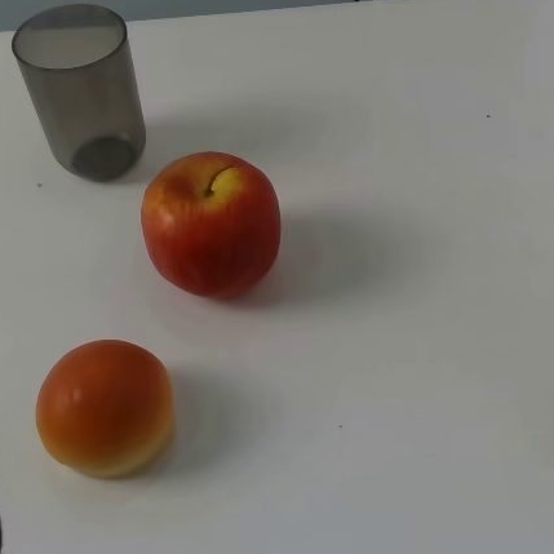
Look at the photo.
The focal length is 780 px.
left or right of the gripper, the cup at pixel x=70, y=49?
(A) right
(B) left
B
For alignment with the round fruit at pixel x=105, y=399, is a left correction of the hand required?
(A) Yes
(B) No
A
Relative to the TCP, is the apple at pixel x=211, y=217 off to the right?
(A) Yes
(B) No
B
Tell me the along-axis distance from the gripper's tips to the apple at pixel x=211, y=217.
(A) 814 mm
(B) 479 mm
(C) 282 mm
C
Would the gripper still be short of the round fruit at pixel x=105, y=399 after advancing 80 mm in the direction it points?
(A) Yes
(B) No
A
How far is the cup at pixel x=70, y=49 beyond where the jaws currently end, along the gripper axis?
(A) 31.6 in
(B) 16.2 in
B
